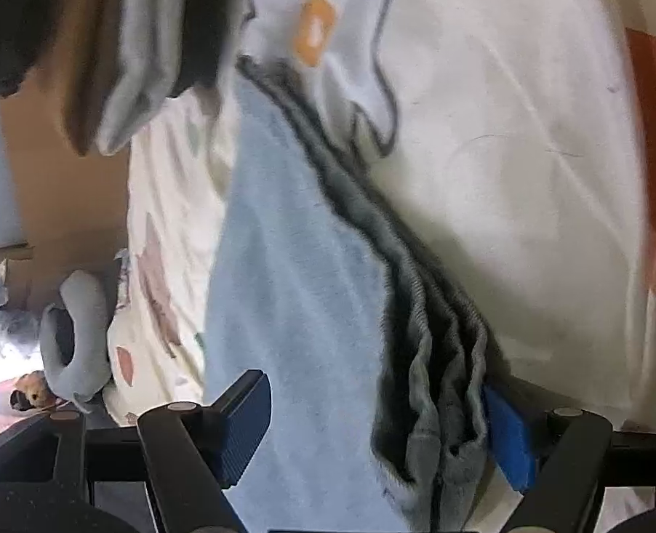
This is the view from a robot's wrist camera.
> Quick one: depth of the spot at (460, 296)?
[1] 9.2cm [2] 6.0cm [3] 14.2cm
[3]
> what is distance of the spot at (574, 390) to the camera
[1] 24.2cm [2] 11.9cm
[2]
> So is the spot at (38, 117) further from the camera than 200cm, would you say?
[1] Yes [2] No
[2]
> I'd like the distance from the camera to the spot at (285, 80).
[1] 98.4cm [2] 22.5cm [3] 205.9cm [4] 47.0cm
[2]
> Which has the larger depth value, the spot at (174, 328) or the spot at (441, 193)?
[1] the spot at (174, 328) [2] the spot at (441, 193)
[1]
> 80cm — is the spot at (20, 393) closer than that to the camera?
[1] No [2] Yes
[1]
> How far is the spot at (460, 296) to the spot at (574, 390)?
[1] 4.0cm [2] 8.5cm [3] 18.0cm
[1]
